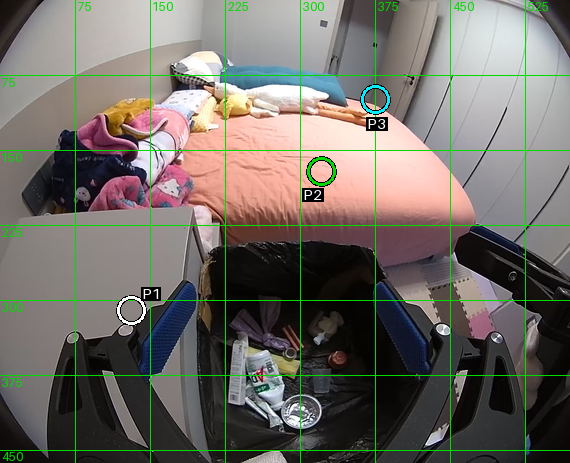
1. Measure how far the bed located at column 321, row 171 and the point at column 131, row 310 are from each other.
86.1 cm.
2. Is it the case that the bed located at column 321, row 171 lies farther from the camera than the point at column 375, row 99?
No.
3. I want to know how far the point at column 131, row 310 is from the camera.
19.1 cm.
